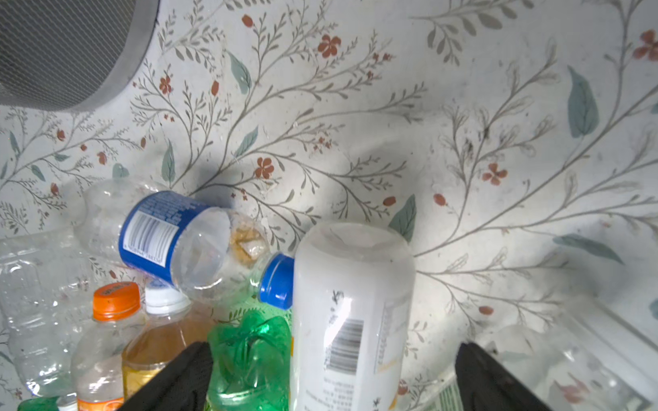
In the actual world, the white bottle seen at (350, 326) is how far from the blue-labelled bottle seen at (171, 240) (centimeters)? 12.0 cm
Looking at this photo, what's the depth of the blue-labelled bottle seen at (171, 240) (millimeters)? 169 mm
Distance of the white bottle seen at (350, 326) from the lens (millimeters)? 125 mm
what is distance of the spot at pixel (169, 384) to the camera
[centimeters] 7.7 cm
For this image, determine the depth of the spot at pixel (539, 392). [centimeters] 12.4 cm
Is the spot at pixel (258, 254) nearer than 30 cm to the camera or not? Yes
